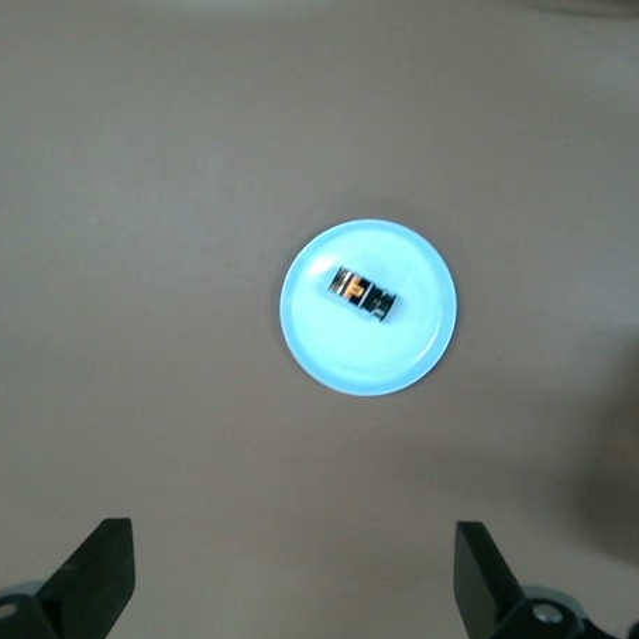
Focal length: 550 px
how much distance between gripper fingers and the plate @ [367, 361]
0.435 metres
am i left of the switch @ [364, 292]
yes
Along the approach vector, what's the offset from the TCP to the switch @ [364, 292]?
0.403 metres
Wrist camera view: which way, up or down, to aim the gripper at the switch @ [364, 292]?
up
